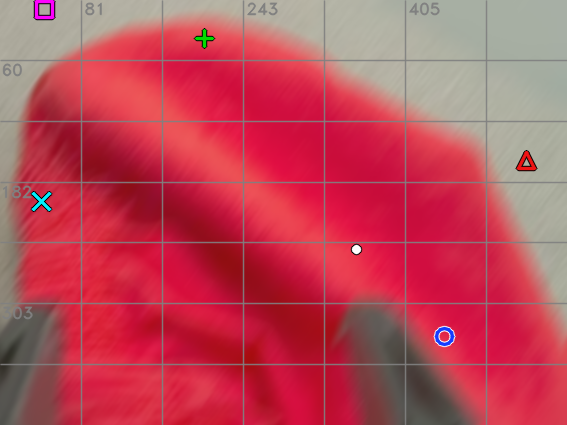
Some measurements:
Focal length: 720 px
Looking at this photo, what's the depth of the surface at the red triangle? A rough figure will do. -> Roughly 32 cm
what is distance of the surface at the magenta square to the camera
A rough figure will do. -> Roughly 28 cm
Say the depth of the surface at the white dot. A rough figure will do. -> Roughly 16 cm
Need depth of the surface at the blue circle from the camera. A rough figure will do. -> Roughly 16 cm
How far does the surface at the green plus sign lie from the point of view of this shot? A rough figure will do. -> Roughly 18 cm
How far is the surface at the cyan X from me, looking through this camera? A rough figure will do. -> Roughly 17 cm
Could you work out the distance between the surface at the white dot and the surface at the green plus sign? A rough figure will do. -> Roughly 7 cm
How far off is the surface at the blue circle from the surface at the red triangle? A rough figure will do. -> Roughly 18 cm
